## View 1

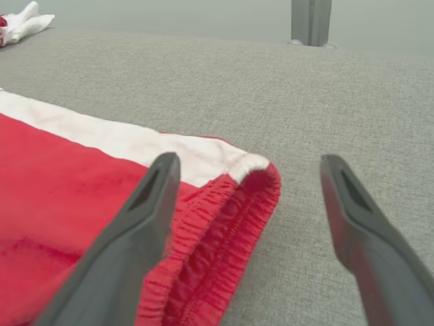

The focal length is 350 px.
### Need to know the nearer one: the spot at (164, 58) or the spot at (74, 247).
The closer one is the spot at (74, 247).

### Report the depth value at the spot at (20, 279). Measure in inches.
Its depth is about 8.2 inches.

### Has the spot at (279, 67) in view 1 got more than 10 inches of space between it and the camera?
yes

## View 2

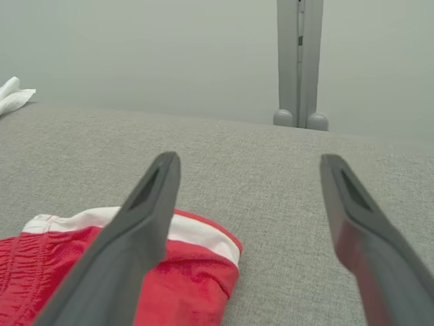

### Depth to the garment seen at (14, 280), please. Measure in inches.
It's about 8.3 inches away.

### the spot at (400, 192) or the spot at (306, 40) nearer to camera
The spot at (400, 192), it seems.

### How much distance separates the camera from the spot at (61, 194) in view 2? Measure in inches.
13.2 inches.

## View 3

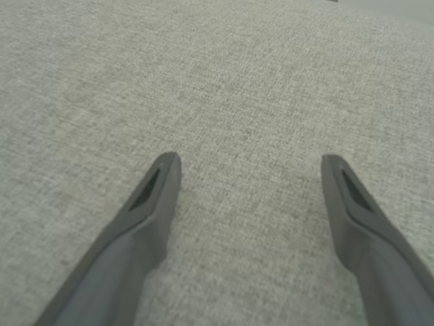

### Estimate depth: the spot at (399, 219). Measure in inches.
4.1 inches from the camera.

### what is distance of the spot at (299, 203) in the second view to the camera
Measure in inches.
I'd say 11.5 inches.

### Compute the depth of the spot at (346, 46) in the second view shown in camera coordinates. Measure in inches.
Looks like 23.4 inches.

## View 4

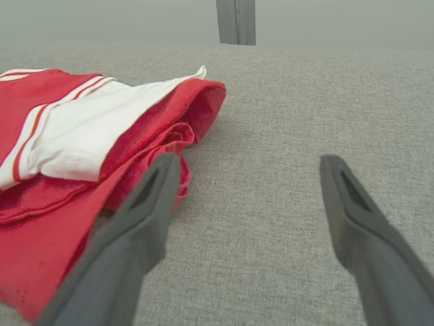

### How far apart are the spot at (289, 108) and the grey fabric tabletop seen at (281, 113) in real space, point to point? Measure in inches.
Estimated: 0.4 inches.

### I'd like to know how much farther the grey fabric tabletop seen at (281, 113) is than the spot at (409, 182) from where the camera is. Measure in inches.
Roughly 2.4 inches.

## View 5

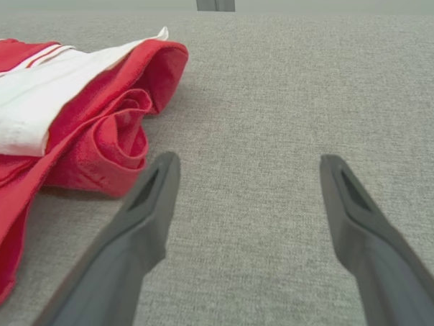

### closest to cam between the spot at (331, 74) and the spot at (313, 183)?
Pretty sure it's the spot at (313, 183).

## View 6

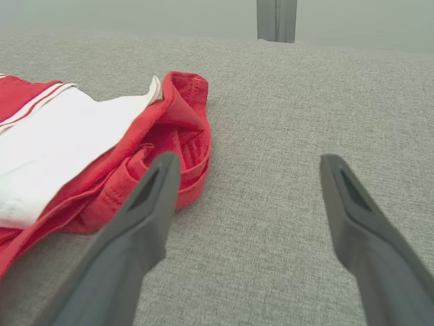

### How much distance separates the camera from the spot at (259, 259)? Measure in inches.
Looks like 7.1 inches.

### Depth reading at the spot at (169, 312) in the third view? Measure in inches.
That's 3.4 inches.

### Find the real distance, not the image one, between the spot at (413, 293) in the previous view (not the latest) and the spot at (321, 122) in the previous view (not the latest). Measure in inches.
Looks like 6.3 inches.

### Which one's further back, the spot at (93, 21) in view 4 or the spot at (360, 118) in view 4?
The spot at (93, 21) in view 4 sits farther back.

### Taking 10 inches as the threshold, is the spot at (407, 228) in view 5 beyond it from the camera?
no

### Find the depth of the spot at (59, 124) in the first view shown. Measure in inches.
That's 11.4 inches.

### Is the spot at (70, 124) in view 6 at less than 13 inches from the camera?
yes

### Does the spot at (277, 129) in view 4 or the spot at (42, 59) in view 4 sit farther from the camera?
The spot at (42, 59) in view 4, by depth.

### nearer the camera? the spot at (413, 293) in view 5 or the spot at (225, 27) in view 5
Looks like the spot at (413, 293) in view 5.

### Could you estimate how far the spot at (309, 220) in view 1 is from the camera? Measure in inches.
It's roughly 8.7 inches from the lens.

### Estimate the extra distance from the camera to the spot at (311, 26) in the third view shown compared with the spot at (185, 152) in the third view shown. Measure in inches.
by 2.6 inches

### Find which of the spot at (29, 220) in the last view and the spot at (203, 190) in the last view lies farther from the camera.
The spot at (203, 190) in the last view.

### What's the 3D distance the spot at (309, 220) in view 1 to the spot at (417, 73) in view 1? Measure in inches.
Roughly 8.9 inches in a straight line.

